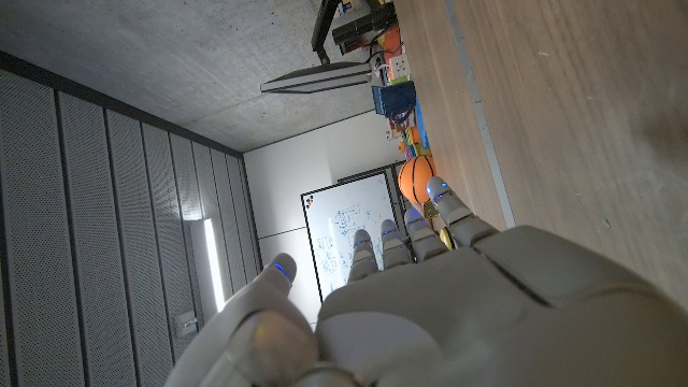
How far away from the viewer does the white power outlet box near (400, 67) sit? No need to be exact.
Estimated at 28 inches.

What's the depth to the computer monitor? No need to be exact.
Roughly 30 inches.

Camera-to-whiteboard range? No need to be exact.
82 inches, roughly.

